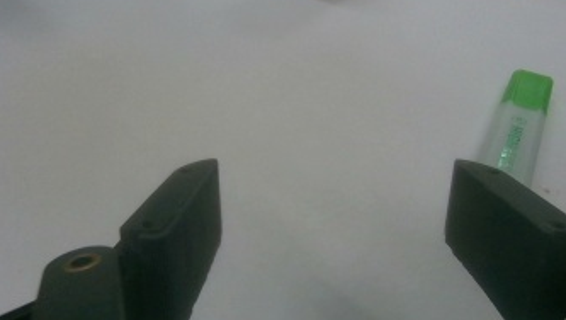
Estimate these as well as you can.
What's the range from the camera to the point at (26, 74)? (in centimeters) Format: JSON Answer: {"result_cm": 26.5}
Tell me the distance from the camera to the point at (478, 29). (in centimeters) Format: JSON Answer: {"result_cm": 29.4}
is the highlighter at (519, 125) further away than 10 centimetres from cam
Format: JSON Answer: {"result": true}
